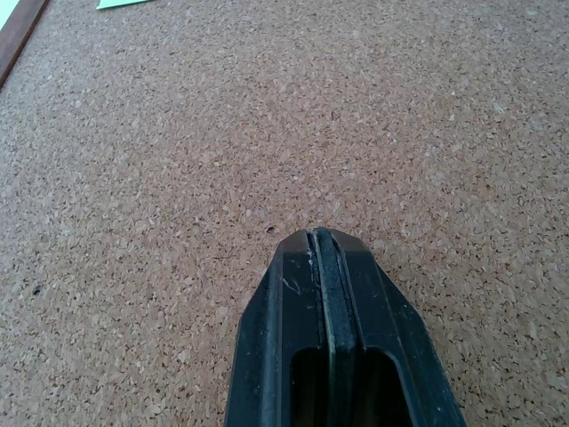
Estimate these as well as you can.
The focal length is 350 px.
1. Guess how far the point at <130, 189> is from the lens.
13 centimetres
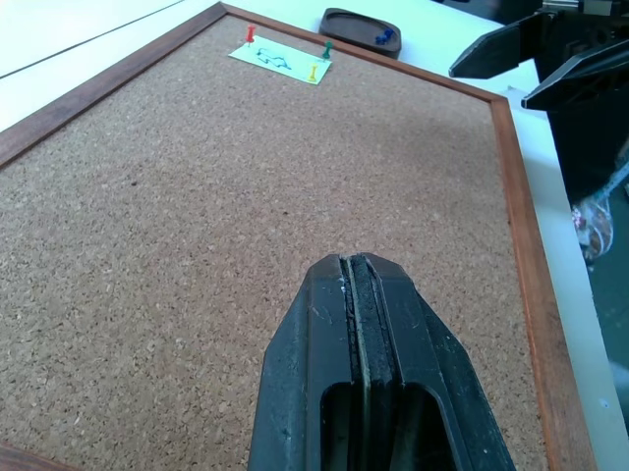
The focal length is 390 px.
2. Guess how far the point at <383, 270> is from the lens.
8 centimetres
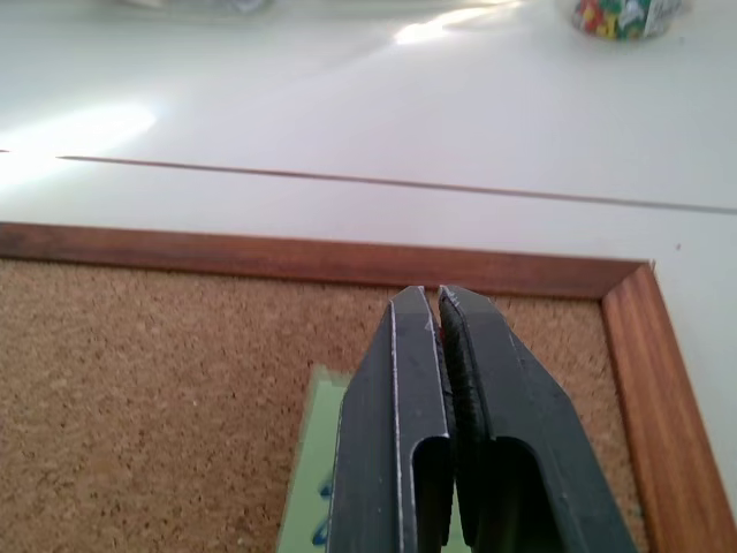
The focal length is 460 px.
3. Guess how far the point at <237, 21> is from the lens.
32 centimetres
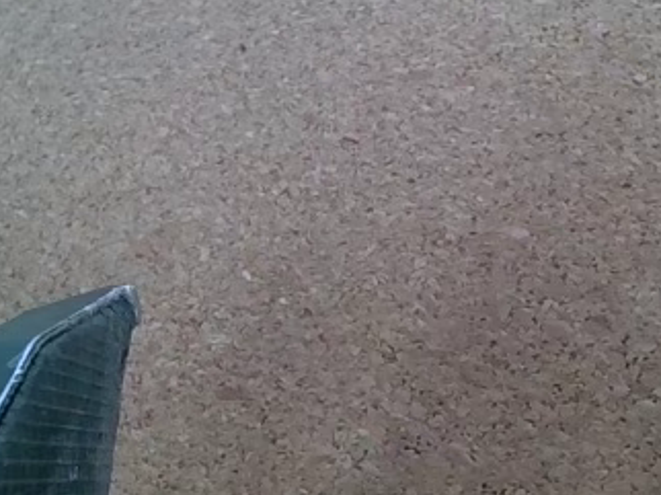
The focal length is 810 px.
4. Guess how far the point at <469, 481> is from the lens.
15 centimetres
